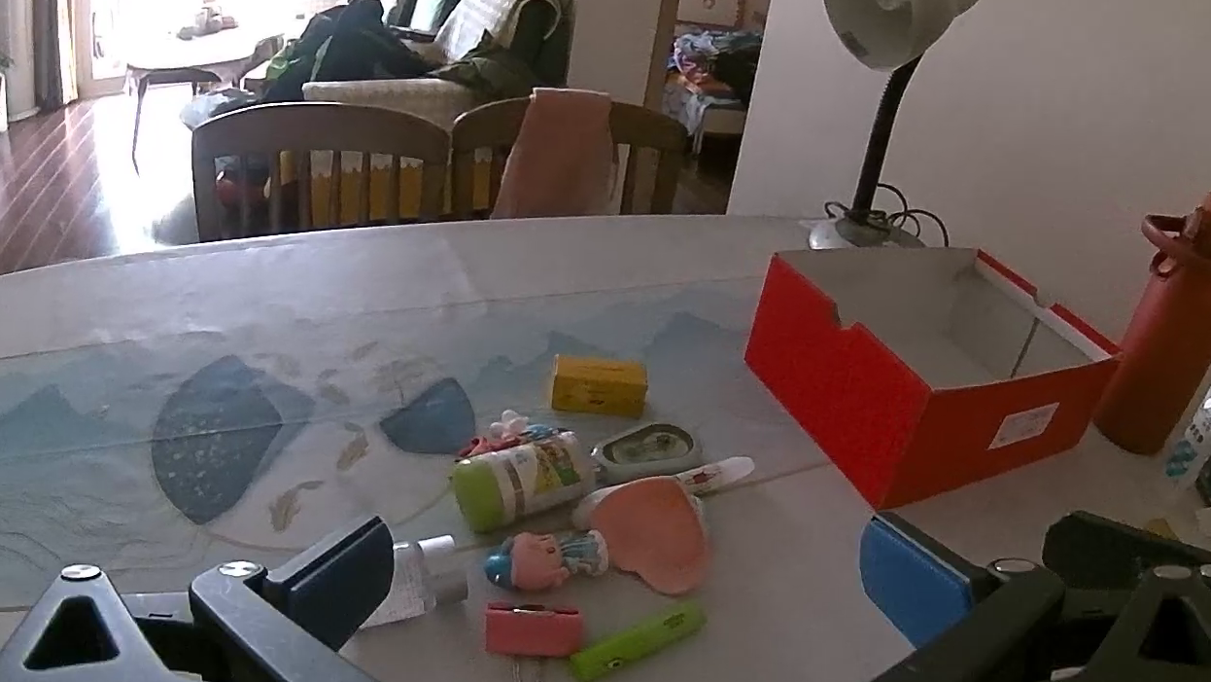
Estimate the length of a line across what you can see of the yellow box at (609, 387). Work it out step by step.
Real size ≈ 6.9 cm
Edges: (552, 382), (646, 391)
Size in pixels = √((646 − 552)² + (391 − 382)²) = 94 px
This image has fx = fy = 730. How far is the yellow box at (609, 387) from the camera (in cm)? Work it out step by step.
Distance = focal length × real size / size in pixels = 730 × 6.9 / 94 = 53.6 cm
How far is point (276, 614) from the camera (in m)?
0.079
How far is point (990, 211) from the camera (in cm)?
92.9
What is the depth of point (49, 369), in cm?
47.7
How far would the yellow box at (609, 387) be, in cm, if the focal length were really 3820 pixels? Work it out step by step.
Distance = focal length × real size / size in pixels = 3820 × 6.9 / 94 = 280.4 cm
